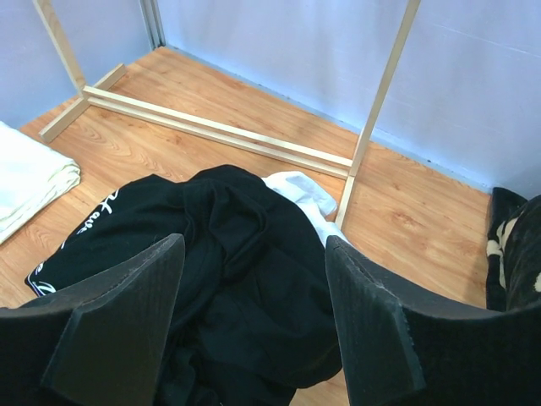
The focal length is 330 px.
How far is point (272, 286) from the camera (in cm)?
30.6
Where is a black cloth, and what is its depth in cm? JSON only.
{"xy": [252, 334], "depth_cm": 26.6}
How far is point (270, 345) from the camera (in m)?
0.262
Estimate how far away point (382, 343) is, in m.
0.077
